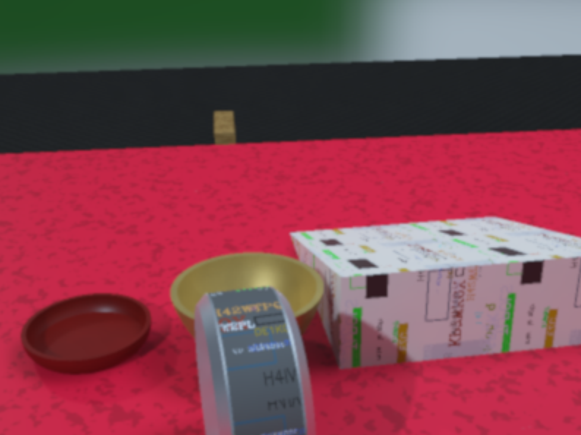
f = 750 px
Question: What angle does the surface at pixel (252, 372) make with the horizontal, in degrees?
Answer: 43 deg.

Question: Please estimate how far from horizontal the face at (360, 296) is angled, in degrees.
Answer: 90 deg.

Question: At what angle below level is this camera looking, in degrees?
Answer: 24 deg.

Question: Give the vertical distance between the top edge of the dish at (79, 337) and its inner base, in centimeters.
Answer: 1.0 cm.

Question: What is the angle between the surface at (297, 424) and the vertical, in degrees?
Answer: 18 deg.

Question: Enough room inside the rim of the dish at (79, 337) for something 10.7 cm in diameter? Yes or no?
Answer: No.

